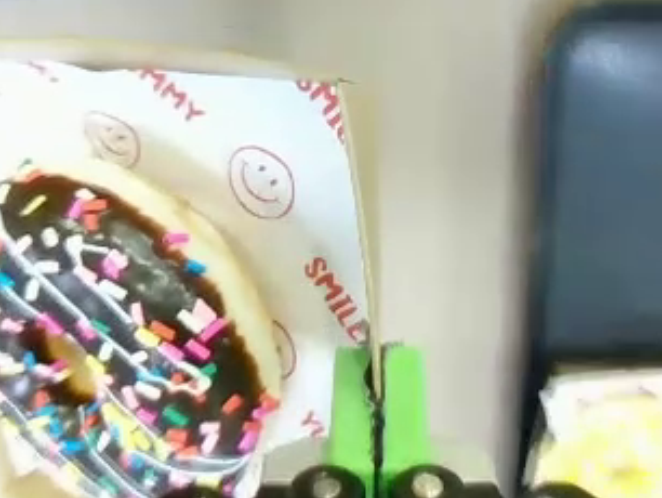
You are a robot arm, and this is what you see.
* **pixel 143,128 depth (from camera):** 15.2cm
* **pixel 81,451 distance from lens:** 18.0cm
* **foreground pick, pixel 111,130 vs pixel 600,143:** pixel 111,130
* **pixel 360,33 distance to camera:** 36.8cm
* **est. distance pixel 81,451 to pixel 360,33:** 25.4cm
